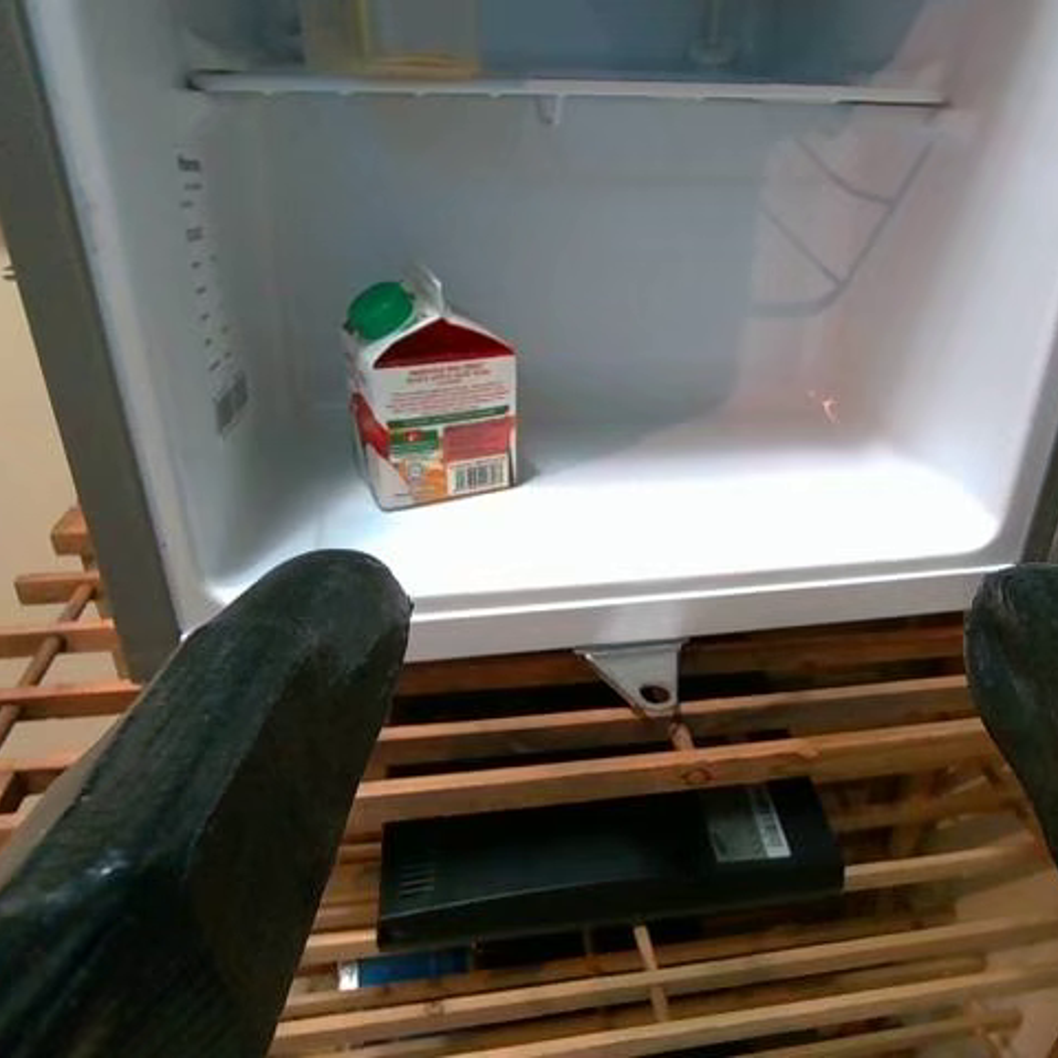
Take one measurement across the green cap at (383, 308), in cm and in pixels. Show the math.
True size ≈ 3.0 cm
Edge pixels: (354, 332), (405, 291)
Apparent size = √((405 - 354)² + (332 - 291)²) = 65 px
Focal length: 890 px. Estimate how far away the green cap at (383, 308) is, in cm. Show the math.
Depth = focal length · true size / apparent size = 890 · 3.0 / 65 = 41.1 cm
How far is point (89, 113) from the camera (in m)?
0.268
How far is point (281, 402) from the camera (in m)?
0.455
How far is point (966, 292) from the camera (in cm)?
41.8
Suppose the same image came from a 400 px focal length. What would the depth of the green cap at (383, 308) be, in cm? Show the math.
Depth = focal length · true size / apparent size = 400 · 3.0 / 65 = 18.5 cm
